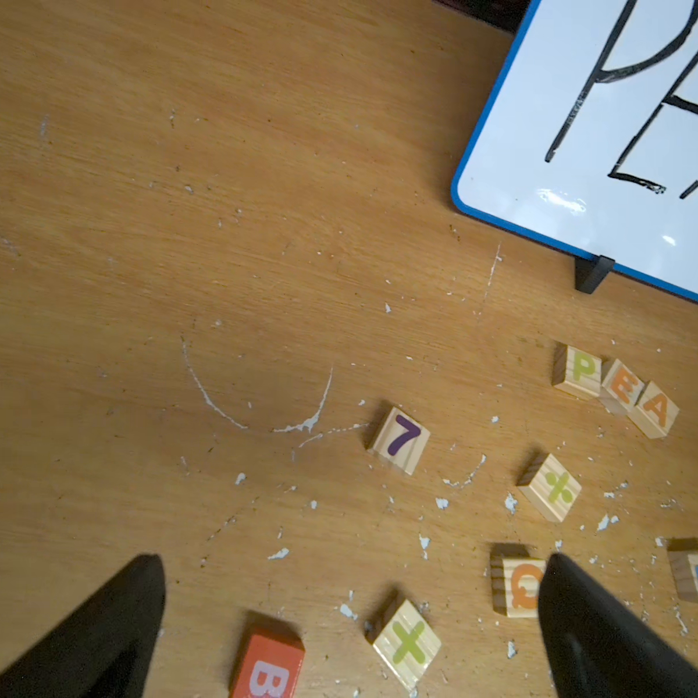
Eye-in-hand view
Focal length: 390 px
Before approaching the blue-framed whiteboard reading PEAR, the arm must first move 24.1cm to the right and 8.7cm up.
Relative to the end effector, the orange-lettered block at pixel (273, 658) falls on the left.
The distance between the lens and the blue-framed whiteboard reading PEAR is 27.3cm.
The gripper, to aim squarely at the orange-lettered block at pixel (273, 658), must move in the image down.
